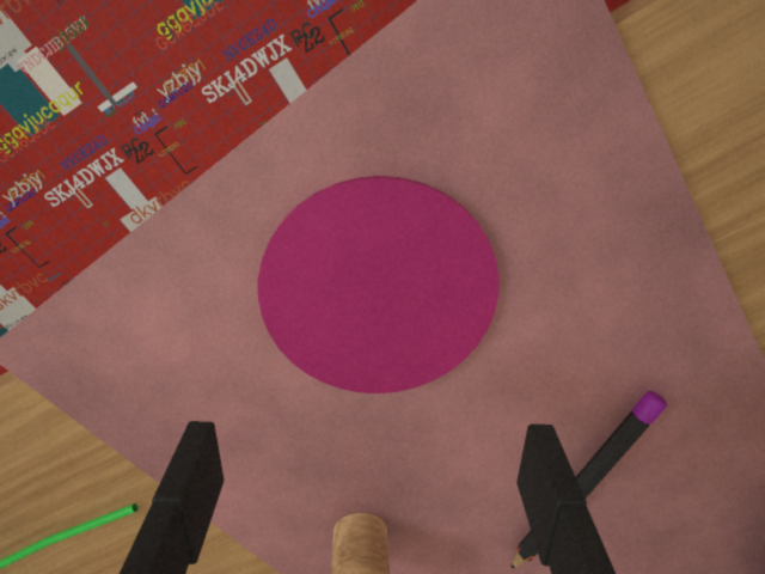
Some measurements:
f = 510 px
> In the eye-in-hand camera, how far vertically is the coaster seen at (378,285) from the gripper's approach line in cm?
0.7 centimetres up.
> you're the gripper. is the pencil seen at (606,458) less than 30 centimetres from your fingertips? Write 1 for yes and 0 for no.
1
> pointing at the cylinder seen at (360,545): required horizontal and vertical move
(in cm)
0.8 centimetres left / 13.0 centimetres down.
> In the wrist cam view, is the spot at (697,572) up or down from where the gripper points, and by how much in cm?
19.5 centimetres down.
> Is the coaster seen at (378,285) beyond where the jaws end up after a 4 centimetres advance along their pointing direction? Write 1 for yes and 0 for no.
1
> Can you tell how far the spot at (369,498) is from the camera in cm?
27.0 centimetres.
